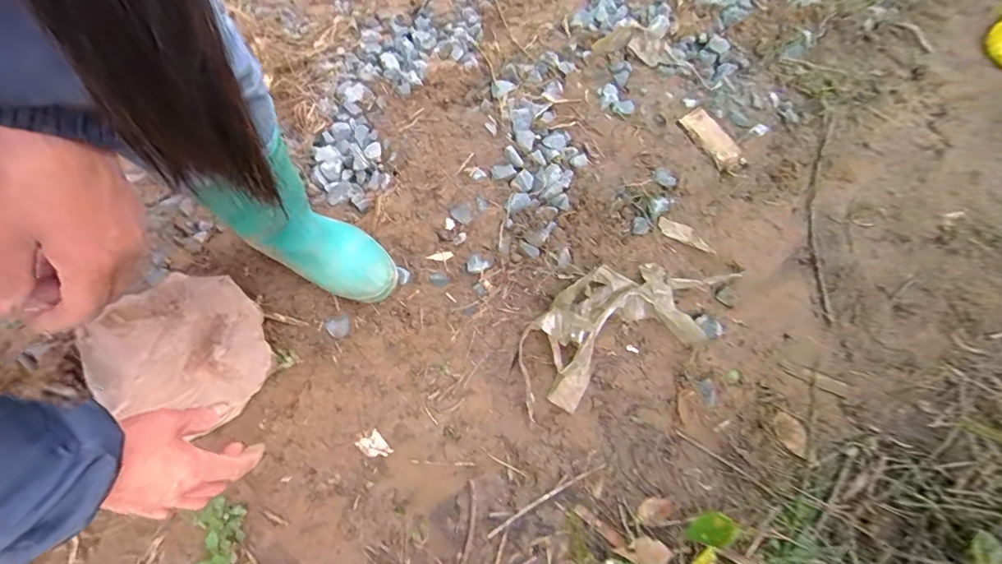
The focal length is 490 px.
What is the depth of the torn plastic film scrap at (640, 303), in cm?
71.2
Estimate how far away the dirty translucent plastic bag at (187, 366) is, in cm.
60.4
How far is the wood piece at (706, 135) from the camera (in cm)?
87.2
